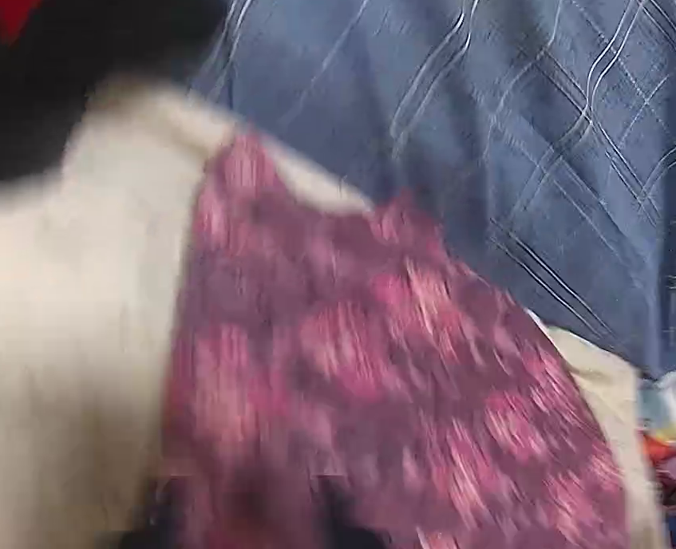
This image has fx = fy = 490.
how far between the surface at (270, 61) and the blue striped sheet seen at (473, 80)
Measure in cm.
~15.4 centimeters.
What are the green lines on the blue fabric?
The lines are whitish, not green
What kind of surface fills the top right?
Wrinkled blue fabric with pale lines
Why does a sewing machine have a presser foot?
It holds the fabric flat against the feed dogs while the needle stitches.
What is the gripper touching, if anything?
Apparently the patterned purple-pink cloth
